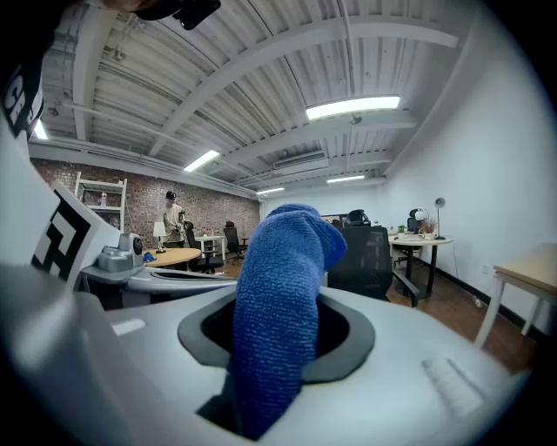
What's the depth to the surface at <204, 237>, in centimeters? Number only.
369.7
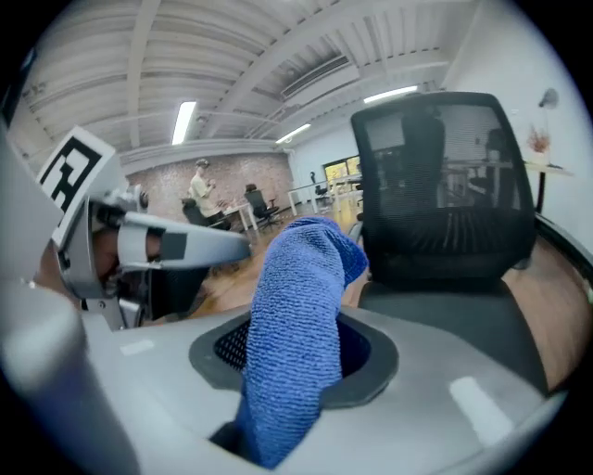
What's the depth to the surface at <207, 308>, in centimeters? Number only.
117.4
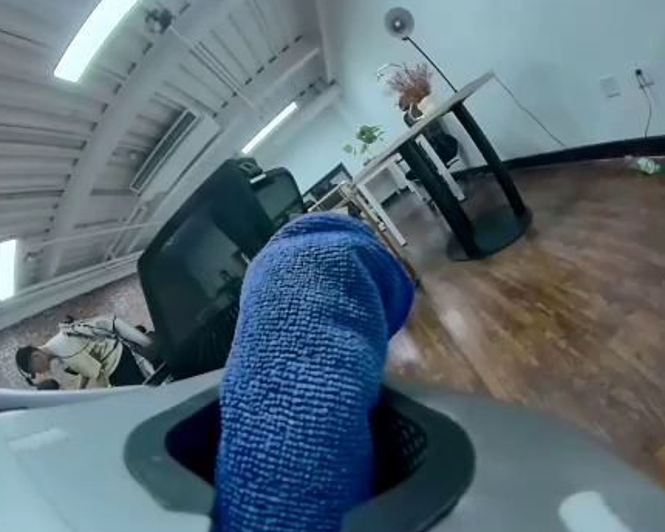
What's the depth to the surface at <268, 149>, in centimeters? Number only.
438.0
